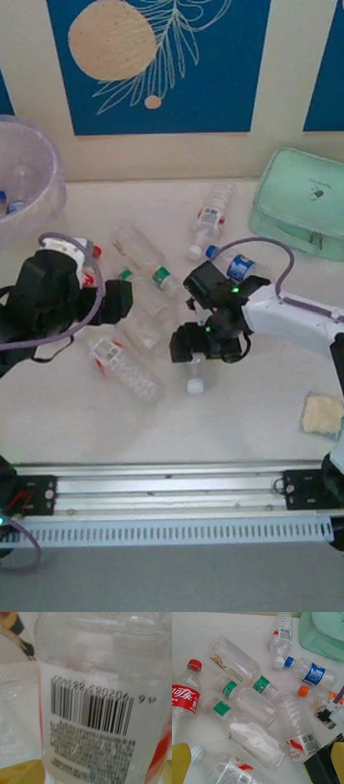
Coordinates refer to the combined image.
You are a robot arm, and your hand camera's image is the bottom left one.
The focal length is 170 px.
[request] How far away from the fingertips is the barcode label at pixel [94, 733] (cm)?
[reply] 4.5
